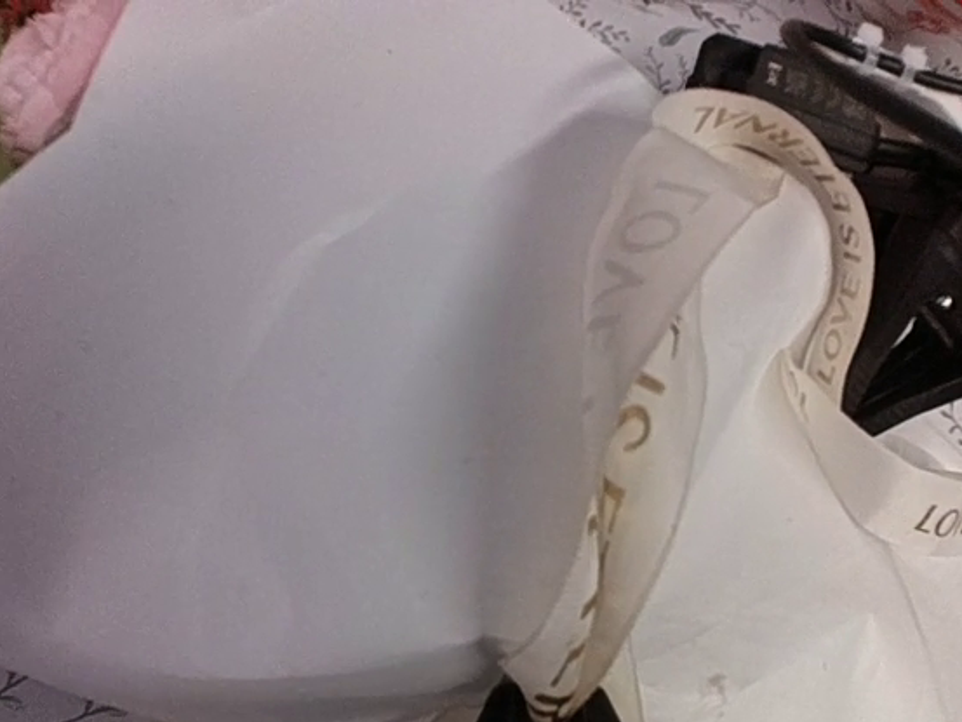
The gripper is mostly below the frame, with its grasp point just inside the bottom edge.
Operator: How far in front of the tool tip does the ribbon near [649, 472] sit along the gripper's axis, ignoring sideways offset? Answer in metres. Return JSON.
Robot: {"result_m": 0.015}
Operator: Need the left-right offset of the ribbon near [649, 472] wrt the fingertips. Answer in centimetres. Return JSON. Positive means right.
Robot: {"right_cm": 1.5}
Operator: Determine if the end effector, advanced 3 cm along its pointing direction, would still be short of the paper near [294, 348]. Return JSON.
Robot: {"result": true}
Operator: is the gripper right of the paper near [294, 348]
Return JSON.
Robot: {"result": true}
